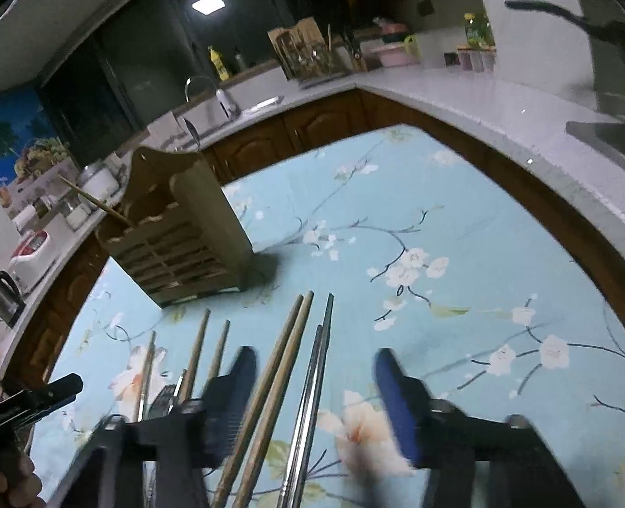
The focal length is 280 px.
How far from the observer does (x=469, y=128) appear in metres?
0.332

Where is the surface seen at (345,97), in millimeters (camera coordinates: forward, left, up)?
(1083, -141, 689)

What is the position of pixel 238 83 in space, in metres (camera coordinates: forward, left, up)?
(1.445, 0.449, 1.058)

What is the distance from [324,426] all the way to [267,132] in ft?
4.025

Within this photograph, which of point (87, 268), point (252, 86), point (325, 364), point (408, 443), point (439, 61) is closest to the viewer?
point (408, 443)

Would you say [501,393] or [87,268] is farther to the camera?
[87,268]

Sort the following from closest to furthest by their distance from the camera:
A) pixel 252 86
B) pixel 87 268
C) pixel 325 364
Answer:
pixel 325 364 → pixel 87 268 → pixel 252 86

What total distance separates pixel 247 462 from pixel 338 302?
14.6cm

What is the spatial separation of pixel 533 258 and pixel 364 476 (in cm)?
21.3

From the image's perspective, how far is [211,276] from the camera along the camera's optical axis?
11.10 inches

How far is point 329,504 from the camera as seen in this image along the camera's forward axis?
111mm

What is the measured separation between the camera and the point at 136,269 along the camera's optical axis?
284mm

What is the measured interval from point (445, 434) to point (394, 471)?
0.091 m

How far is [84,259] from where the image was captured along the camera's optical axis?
1.022 meters

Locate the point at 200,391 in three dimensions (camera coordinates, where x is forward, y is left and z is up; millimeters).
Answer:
(206, 98, -117)

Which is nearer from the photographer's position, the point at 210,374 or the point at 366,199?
the point at 210,374

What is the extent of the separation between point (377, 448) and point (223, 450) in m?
0.106

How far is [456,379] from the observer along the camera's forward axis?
14.4 centimetres

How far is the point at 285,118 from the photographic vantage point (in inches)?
44.54

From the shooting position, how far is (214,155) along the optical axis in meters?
1.210

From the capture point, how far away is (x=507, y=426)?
56 mm

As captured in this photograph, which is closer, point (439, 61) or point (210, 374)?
point (210, 374)

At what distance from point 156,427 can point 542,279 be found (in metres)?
0.254
